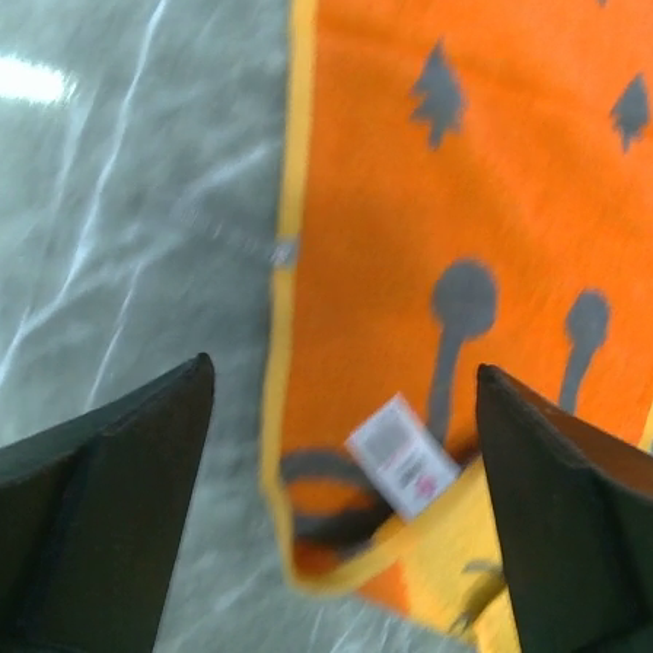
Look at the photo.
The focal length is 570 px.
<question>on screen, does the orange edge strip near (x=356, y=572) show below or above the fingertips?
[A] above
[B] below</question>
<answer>B</answer>
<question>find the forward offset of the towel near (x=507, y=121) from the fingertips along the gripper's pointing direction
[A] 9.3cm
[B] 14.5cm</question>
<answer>B</answer>
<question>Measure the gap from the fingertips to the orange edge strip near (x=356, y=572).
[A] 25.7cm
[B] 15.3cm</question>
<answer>B</answer>
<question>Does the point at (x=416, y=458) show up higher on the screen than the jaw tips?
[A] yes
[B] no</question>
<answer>B</answer>
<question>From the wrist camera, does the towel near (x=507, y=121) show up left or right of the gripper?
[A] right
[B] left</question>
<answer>A</answer>
